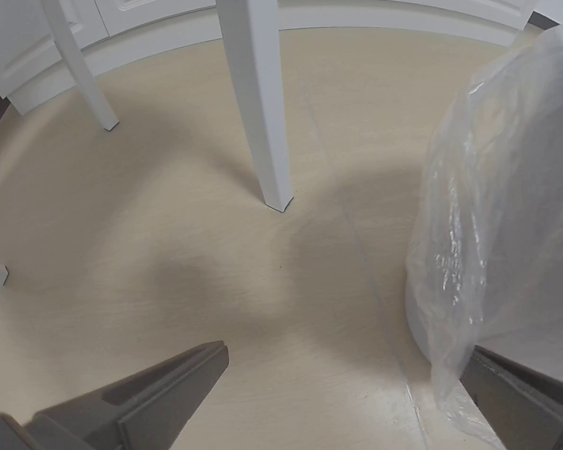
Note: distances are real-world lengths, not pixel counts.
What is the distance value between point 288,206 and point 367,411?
0.774ft

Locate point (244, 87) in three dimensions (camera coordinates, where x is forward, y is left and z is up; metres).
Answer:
(0.151, 0.027, 0.089)

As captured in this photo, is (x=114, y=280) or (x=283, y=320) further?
(x=114, y=280)

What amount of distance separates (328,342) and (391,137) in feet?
0.97

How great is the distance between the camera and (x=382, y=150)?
32.1 centimetres

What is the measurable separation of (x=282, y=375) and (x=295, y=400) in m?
0.03

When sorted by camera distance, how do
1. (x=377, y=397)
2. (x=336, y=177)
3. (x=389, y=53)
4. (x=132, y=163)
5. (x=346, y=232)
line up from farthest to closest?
(x=389, y=53)
(x=132, y=163)
(x=336, y=177)
(x=346, y=232)
(x=377, y=397)

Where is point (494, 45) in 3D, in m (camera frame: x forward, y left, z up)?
(0.500, -0.669, 0.618)

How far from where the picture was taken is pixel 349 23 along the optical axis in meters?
0.51

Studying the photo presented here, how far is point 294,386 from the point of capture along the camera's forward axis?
0.688ft

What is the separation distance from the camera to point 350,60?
1.429 feet

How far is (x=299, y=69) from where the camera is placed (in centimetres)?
42.7

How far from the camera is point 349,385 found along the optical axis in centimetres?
20.3

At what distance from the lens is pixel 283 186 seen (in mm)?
254

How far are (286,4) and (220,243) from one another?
564 millimetres

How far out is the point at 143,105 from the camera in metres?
0.42

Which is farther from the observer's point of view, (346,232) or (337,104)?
(337,104)

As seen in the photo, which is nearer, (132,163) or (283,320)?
(283,320)

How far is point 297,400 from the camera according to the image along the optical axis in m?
0.20

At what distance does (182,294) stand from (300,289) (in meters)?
0.13

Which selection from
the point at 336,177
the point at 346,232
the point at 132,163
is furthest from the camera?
the point at 132,163

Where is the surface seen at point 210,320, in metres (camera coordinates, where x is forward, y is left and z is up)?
(0.246, 0.076, -0.097)

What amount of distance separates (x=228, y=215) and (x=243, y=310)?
113 mm
